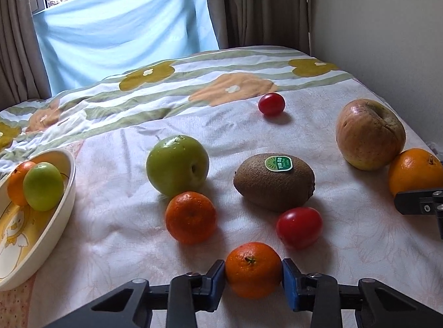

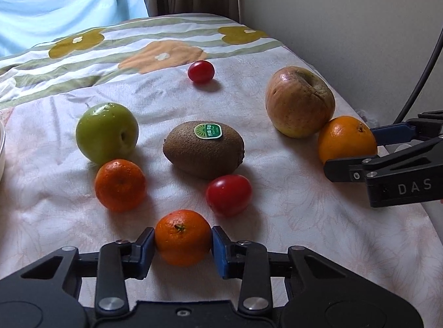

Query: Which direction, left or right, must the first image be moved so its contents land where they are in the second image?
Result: left
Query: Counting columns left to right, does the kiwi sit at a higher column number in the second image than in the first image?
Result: no
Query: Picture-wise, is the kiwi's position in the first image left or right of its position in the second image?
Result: right
